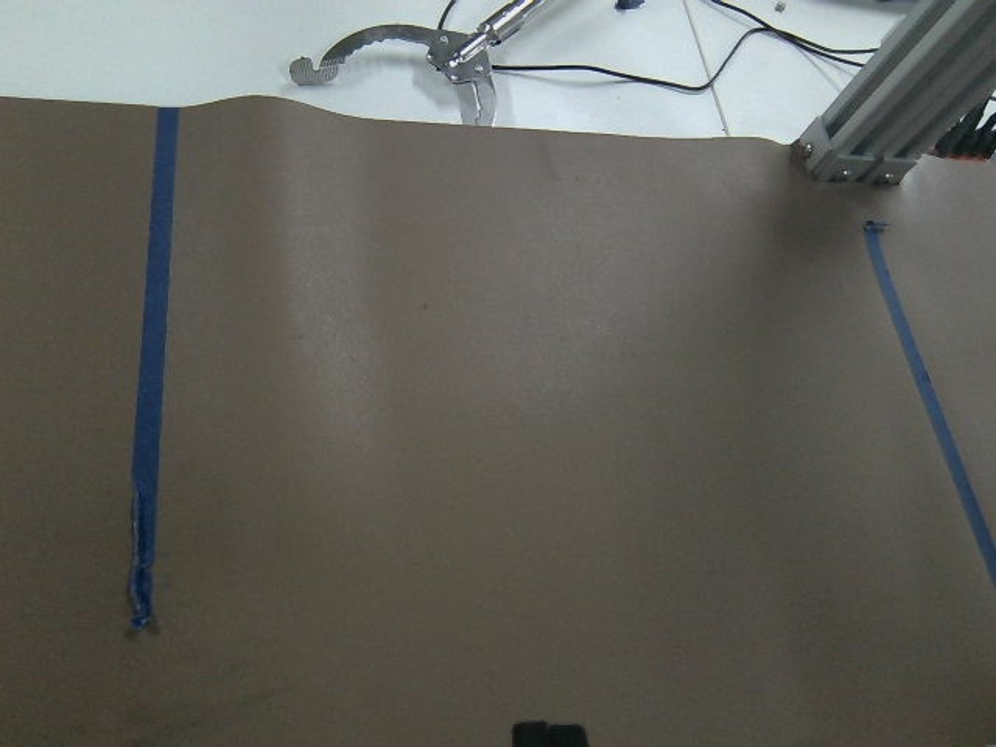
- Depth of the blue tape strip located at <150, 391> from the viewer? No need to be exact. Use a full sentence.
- The blue tape strip located at <150, 391> appears at a camera distance of 31 cm.
